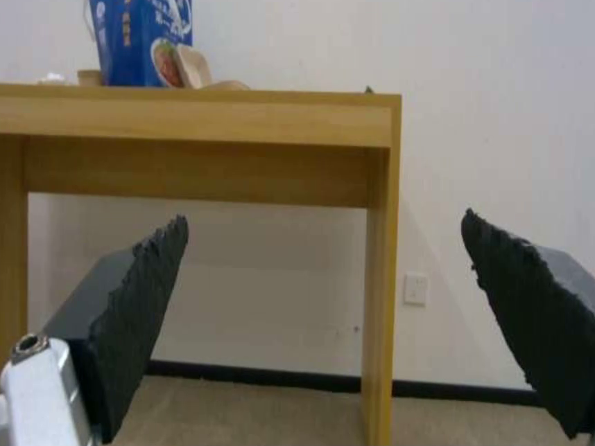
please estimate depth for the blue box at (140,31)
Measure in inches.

The depth is 38 in.

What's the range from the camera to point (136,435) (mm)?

Approximately 1045 mm.

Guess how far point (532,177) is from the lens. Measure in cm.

Depth: 127 cm.

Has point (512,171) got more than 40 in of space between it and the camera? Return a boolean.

true

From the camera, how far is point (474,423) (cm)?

117 cm, roughly.

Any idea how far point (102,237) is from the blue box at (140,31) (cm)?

I get 77 cm.

